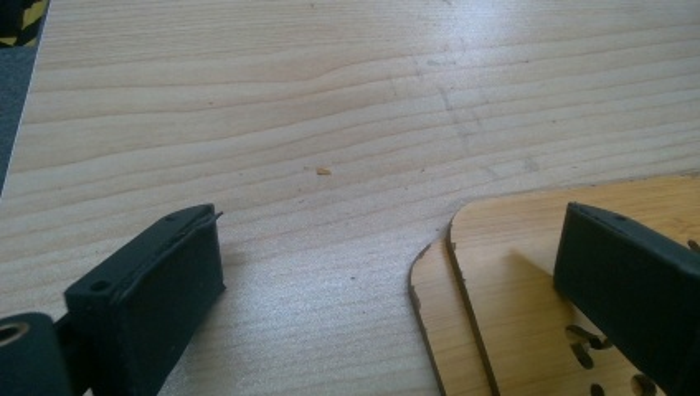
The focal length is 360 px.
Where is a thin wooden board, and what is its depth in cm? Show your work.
Position in the image: (436, 297)
Endpoints: (421, 330), (467, 316)
Span in the image = sqrt((467 - 421)^2 + (330 - 316)^2) = 48 px
Physical span: about 1.3 cm
Distance = focal length * physical span / span in the image = 360 * 1.3 / 48 = 9.8 cm
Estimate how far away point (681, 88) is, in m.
0.15
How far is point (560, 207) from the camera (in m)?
0.11
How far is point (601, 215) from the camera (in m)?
0.08
